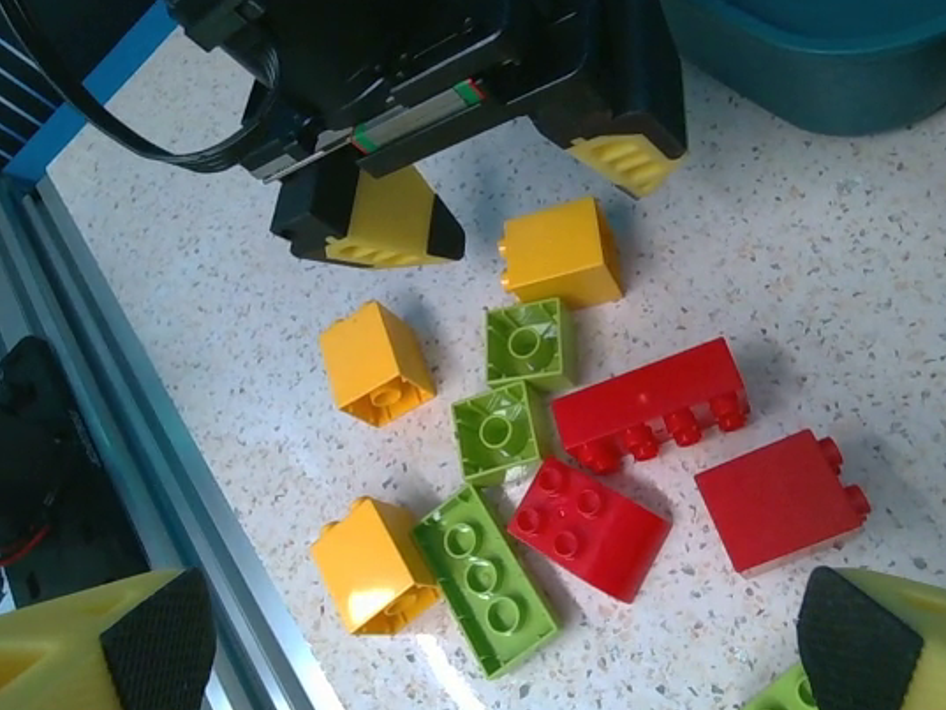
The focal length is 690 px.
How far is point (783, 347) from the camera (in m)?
0.251
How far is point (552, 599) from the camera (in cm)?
25.2
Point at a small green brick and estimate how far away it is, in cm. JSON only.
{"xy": [502, 615], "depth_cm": 24.8}
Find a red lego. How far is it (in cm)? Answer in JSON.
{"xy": [592, 531], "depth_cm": 23.6}
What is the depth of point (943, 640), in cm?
6.8
